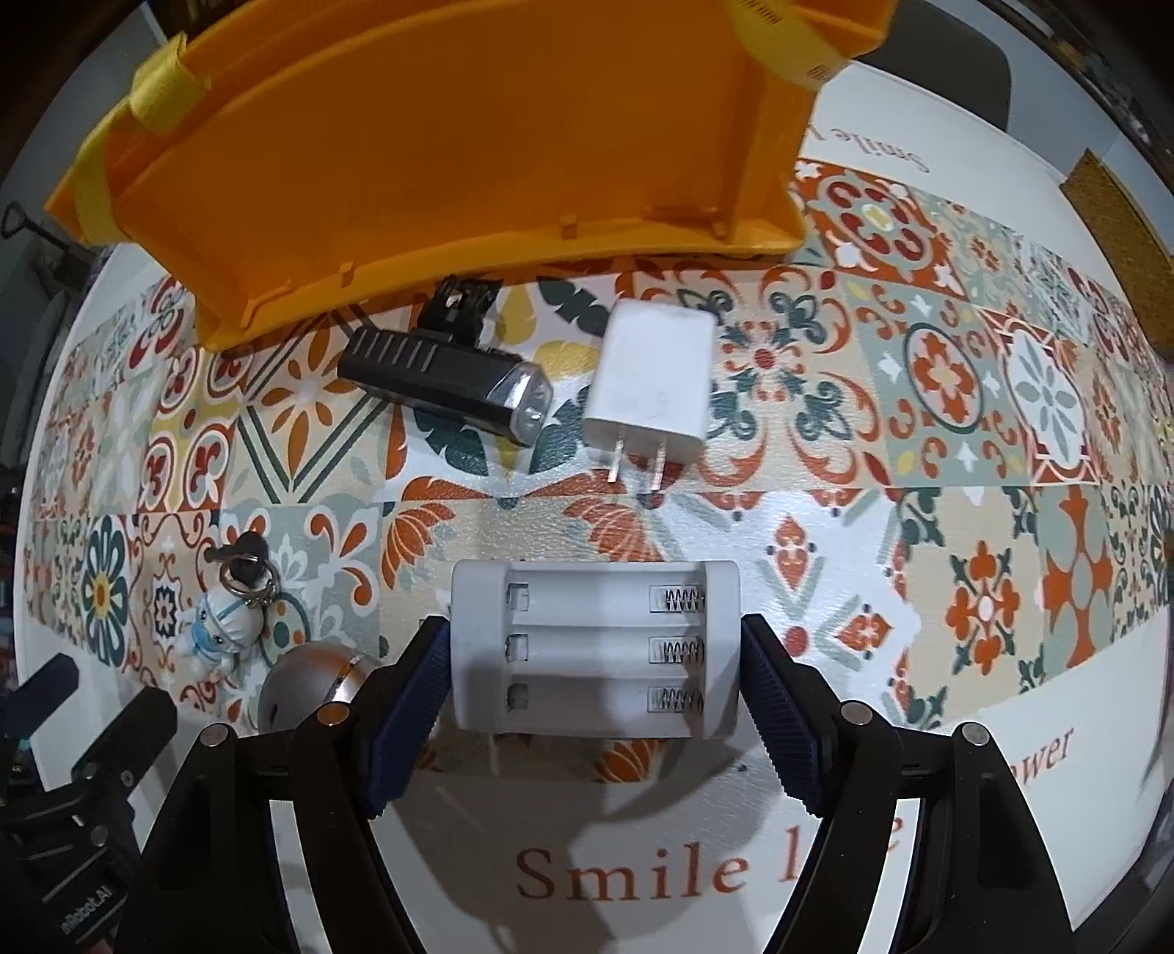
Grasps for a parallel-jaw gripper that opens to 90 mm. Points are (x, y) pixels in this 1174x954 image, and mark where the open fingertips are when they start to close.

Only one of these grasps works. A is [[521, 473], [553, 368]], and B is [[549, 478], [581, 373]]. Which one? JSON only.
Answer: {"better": "A", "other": "slips"}

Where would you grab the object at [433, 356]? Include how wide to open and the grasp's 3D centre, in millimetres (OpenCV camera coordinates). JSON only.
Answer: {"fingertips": [[421, 451], [505, 289]], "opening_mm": 69, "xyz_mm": [-45, -50, 149]}

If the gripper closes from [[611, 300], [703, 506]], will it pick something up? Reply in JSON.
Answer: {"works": true}

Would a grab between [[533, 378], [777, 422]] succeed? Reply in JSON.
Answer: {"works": false, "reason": "blocked"}

